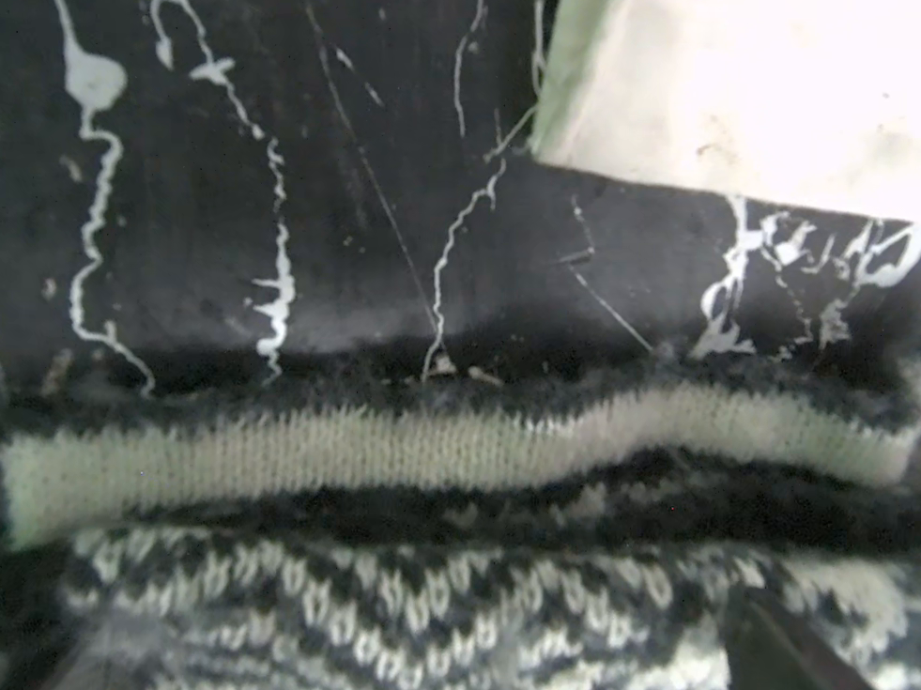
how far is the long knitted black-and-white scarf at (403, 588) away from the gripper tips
1.5 cm.
